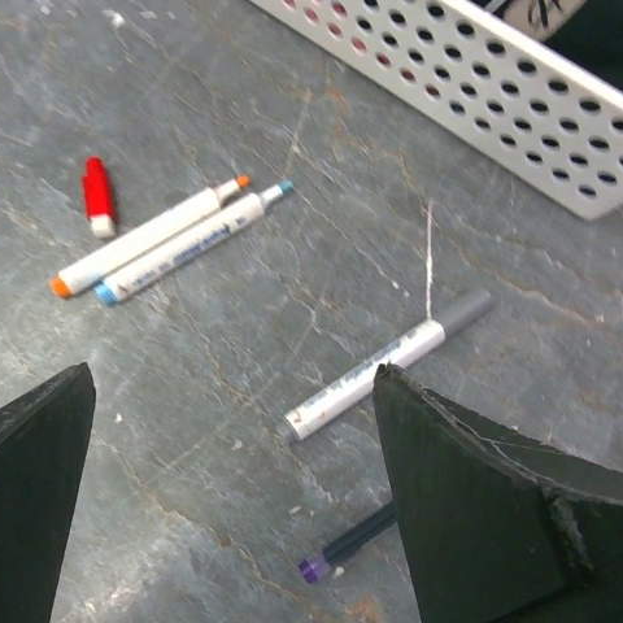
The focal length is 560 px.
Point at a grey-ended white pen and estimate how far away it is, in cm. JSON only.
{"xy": [426, 336], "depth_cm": 26.5}
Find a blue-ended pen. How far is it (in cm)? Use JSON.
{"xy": [227, 221], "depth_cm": 27.8}
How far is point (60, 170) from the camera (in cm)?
29.5
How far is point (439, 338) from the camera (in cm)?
26.7
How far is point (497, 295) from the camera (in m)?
0.280
